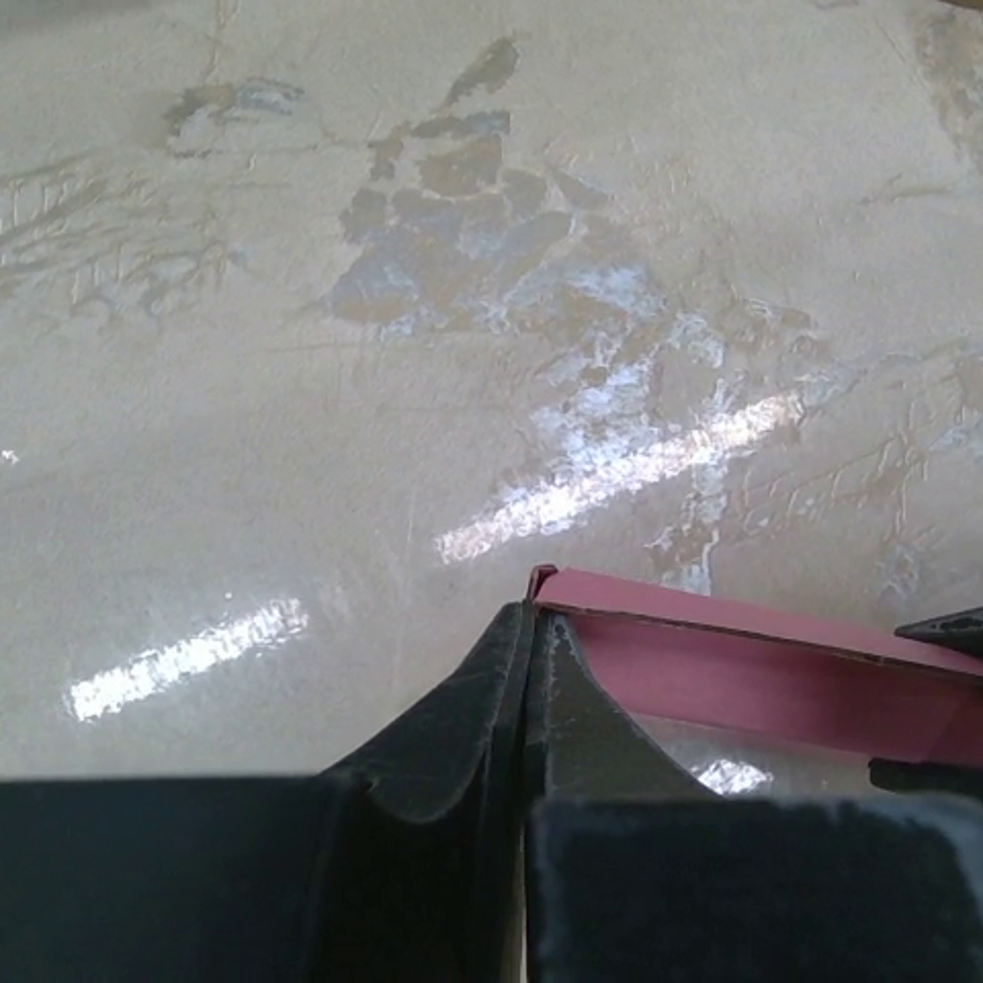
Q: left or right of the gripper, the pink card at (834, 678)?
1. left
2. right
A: 2
